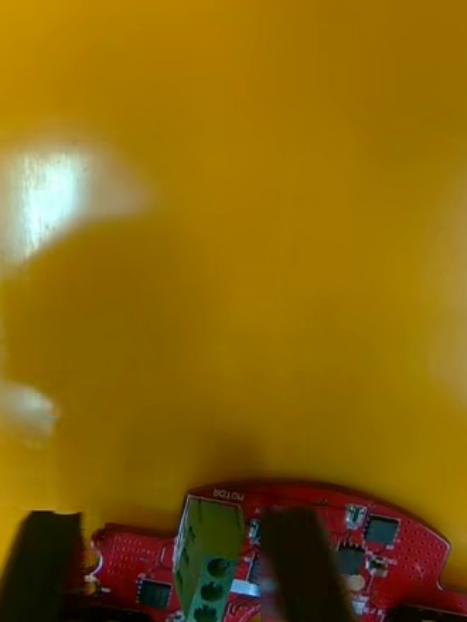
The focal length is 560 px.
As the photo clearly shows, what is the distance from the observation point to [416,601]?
0.120 metres

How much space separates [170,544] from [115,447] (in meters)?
0.023

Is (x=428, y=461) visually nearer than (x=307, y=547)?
No

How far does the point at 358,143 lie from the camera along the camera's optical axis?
8.6 cm

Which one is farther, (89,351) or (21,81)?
(89,351)

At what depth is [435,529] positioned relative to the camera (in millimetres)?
118

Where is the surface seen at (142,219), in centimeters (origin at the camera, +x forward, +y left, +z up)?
(8.9, 1.5, 1.5)

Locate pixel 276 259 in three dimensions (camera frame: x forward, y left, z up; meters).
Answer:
(0.093, -0.007, 0.009)

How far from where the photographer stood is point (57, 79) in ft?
0.258

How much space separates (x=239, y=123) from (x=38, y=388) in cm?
5.9

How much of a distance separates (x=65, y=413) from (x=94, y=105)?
0.186 feet

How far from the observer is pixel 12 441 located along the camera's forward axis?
10.6 cm

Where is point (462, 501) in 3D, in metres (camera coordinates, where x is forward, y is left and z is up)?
(0.116, -0.044, -0.037)

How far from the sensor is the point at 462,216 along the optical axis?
92mm

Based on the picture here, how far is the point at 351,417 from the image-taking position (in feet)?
0.351

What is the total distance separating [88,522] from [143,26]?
0.310 feet

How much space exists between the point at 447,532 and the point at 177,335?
6.9 centimetres

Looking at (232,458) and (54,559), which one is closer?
(54,559)

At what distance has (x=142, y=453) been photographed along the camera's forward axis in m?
0.109

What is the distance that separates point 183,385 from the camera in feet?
0.336
